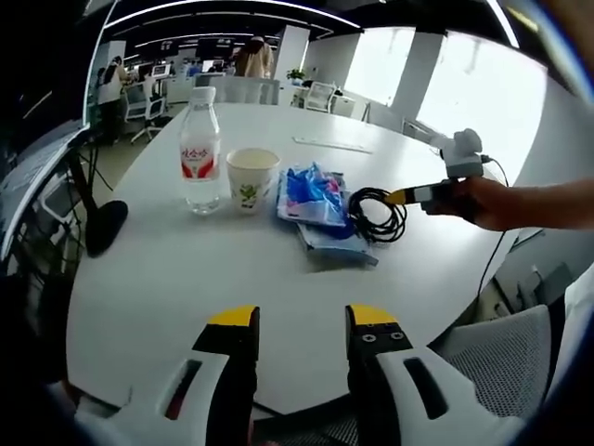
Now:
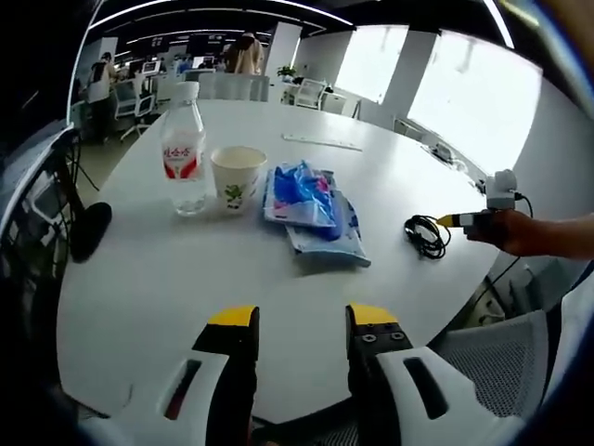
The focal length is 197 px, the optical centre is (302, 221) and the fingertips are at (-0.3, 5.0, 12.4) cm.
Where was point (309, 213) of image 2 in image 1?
[320, 211]
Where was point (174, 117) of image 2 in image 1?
[192, 119]
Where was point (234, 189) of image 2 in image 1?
[248, 189]
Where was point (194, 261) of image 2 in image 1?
[208, 257]
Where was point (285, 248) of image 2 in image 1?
[296, 245]
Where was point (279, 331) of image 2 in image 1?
[287, 325]
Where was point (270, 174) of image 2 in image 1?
[283, 175]
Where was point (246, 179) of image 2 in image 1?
[260, 180]
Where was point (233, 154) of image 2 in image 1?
[248, 156]
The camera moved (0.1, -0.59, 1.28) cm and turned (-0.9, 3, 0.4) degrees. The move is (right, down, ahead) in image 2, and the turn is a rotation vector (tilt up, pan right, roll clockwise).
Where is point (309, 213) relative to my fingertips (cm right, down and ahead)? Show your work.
In image 1: (320, 211)
Lens distortion: small
Without the rotation = (320, 211) rotated by (0.9, -3, -0.4) degrees = (310, 208)
Parallax in y = 208 - 213 = -5 px, too small to triangulate
Depth ≈ 24.9 cm
Right of the camera = (x - centre x) × depth / focal length = (309 - 302) × 24.9 / 197 = 0.9 cm
Down from the camera = (y - centre y) × depth / focal length = (213 - 221) × 24.9 / 197 = -1.0 cm
Offset = (right, down, depth) - fingertips = (0.9, -1.0, 24.9) - (-0.3, 5.0, 12.4) = (1.2, -6.0, 12.5) cm
Between the fingers? no
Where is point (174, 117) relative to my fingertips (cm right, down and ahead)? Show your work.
In image 1: (192, 119)
Lens distortion: too large to triangulate
Depth ≈ 15.6 cm
Right of the camera ≈ -13.8 cm
Down from the camera ≈ -11.2 cm
Offset = (right, down, depth) - fingertips = (-13.8, -11.2, 15.6) - (-0.3, 5.0, 12.4) = (-13.5, -16.2, 3.2) cm
Between the fingers? no
